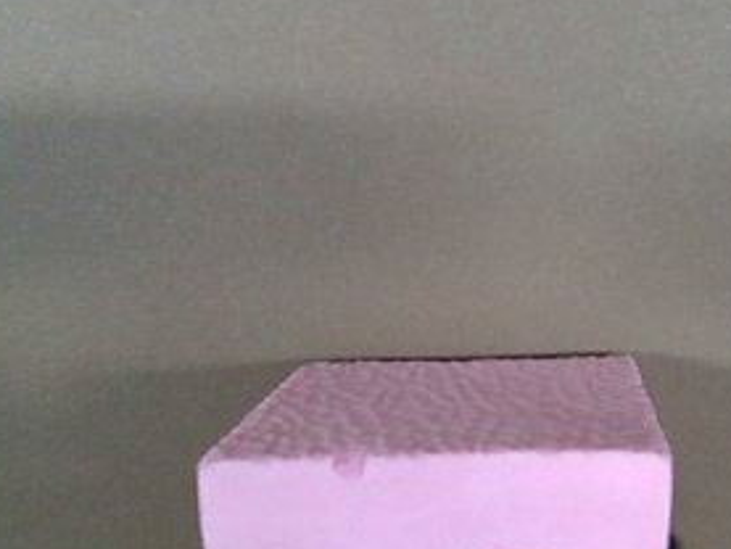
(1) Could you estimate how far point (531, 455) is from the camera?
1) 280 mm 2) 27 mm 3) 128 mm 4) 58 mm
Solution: 3
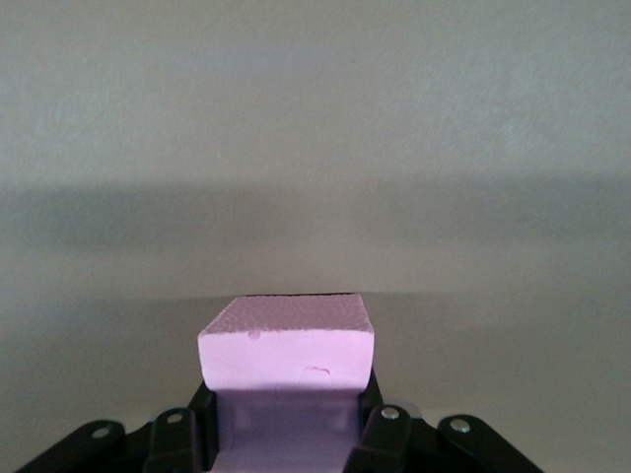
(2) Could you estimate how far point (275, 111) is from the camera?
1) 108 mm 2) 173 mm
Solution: 2
